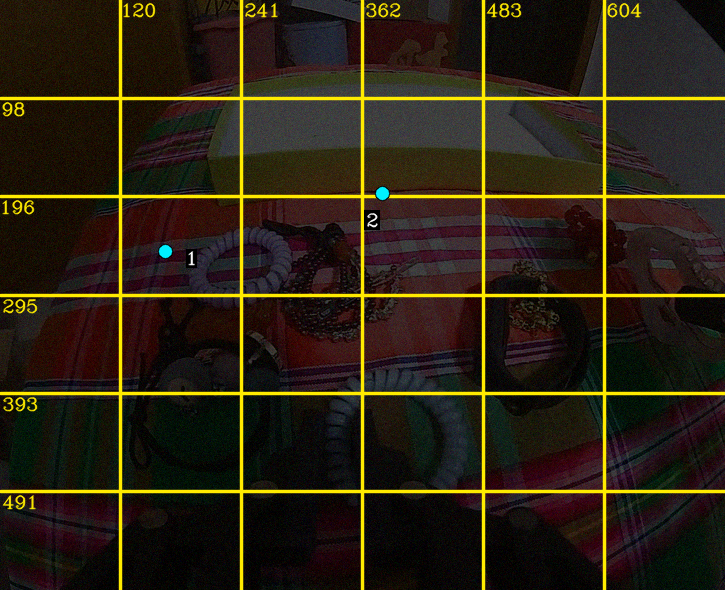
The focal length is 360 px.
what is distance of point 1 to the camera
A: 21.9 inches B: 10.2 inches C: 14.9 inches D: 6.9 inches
D: 6.9 inches
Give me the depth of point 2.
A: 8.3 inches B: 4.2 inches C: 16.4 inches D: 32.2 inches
A: 8.3 inches
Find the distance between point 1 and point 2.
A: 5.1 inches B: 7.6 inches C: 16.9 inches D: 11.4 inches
A: 5.1 inches
